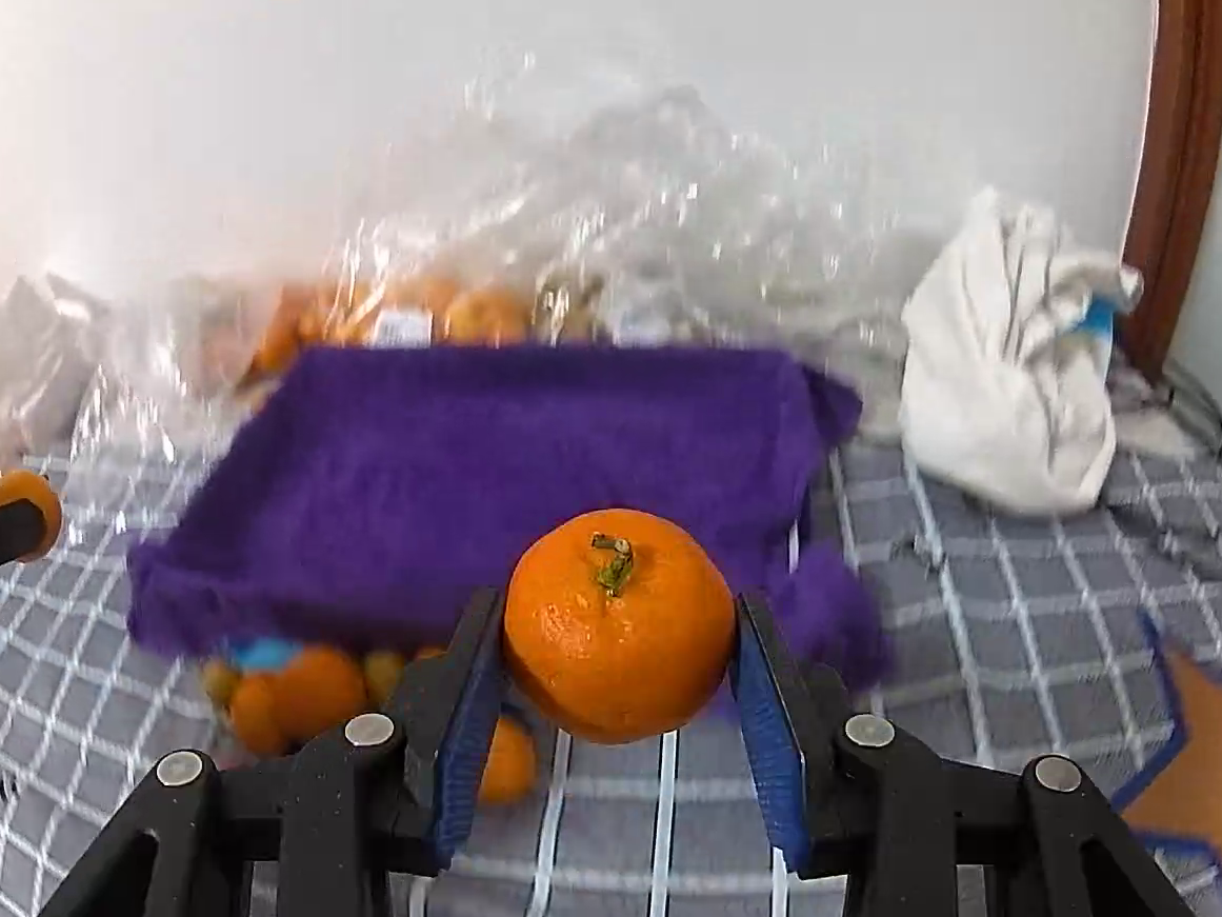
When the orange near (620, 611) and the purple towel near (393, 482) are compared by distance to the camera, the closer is the orange.
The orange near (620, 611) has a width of 38 mm.
